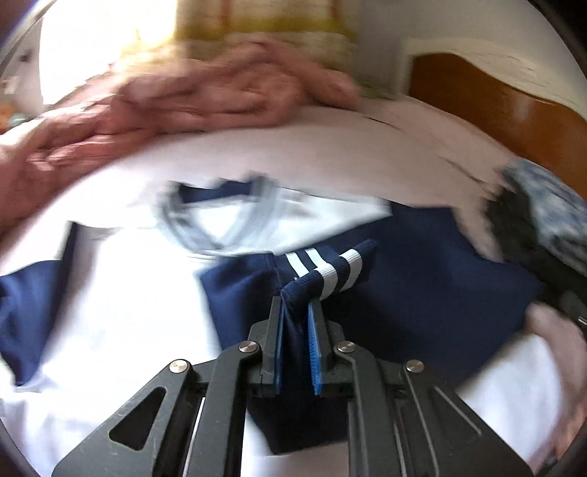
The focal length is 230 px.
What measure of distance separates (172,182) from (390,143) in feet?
1.60

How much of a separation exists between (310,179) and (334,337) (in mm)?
287

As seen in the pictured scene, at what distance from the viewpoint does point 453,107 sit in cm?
67.3

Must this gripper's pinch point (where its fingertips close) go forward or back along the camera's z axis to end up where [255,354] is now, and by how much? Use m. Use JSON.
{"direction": "back", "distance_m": 0.057}

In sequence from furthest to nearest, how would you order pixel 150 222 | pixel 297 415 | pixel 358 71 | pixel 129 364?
pixel 358 71, pixel 150 222, pixel 129 364, pixel 297 415

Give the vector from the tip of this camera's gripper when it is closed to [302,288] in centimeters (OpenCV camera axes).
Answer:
(0.6, -1.2, -1.5)

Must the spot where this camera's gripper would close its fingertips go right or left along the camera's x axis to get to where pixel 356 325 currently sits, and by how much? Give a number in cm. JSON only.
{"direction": "right", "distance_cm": 5.3}

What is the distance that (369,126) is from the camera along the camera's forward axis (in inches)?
22.04

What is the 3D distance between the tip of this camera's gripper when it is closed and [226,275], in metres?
0.07

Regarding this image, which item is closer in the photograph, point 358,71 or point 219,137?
point 219,137

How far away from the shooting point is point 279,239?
244mm

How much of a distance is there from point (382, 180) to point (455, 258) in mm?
188

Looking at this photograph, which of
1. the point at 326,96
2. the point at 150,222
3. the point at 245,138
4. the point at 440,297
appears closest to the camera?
the point at 440,297

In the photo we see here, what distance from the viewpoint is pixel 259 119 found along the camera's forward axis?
494 millimetres

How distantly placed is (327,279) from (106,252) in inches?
11.07

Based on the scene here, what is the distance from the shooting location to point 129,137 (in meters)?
0.44

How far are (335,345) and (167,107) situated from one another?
687 millimetres

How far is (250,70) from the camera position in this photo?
0.53 meters

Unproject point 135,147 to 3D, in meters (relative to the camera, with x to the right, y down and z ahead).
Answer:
(-0.424, -0.262, 0.455)

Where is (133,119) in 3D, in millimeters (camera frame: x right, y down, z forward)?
(-446, -353, 438)

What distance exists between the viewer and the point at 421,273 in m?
0.20

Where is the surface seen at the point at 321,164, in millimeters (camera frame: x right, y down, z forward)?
(50, -140, 372)

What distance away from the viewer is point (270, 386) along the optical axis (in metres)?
0.06

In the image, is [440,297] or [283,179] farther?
[283,179]

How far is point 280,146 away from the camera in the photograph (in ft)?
1.37

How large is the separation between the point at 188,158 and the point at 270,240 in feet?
0.95

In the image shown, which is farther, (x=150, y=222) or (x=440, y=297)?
(x=150, y=222)
